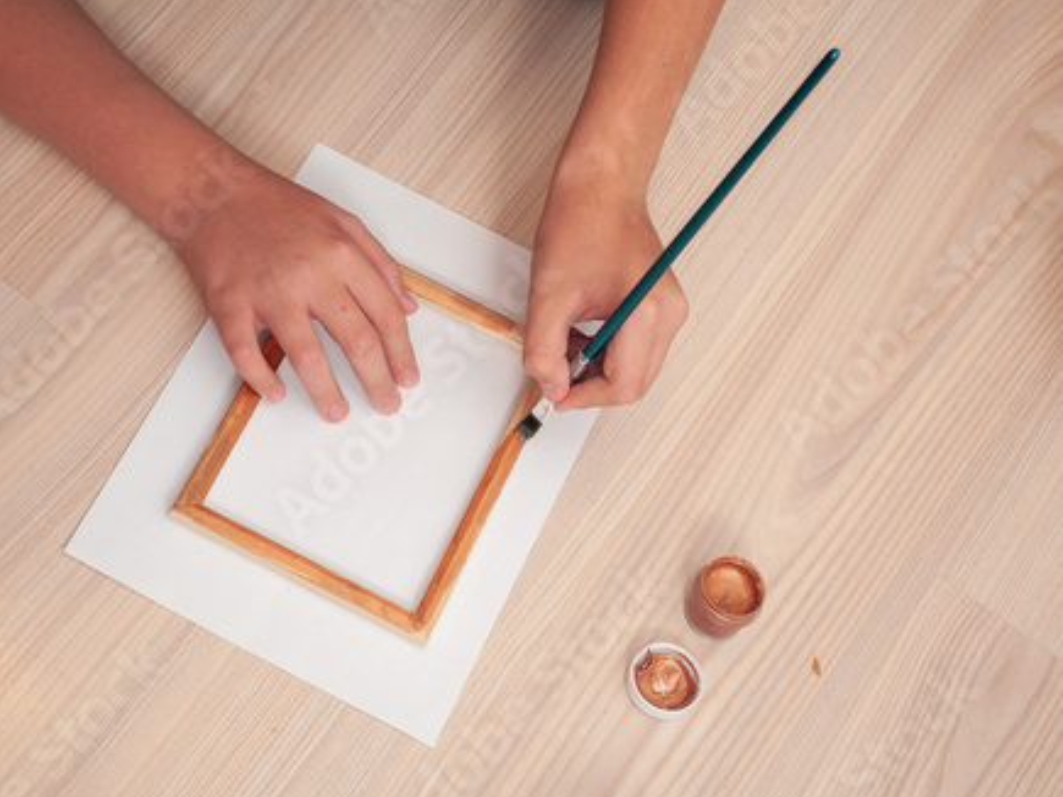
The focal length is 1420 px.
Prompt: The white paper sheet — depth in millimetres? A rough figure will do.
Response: 666

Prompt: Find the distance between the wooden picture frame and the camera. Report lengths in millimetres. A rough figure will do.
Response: 661

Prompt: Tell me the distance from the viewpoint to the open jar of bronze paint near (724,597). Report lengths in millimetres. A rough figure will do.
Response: 682

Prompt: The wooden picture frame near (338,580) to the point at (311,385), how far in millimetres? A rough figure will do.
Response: 94

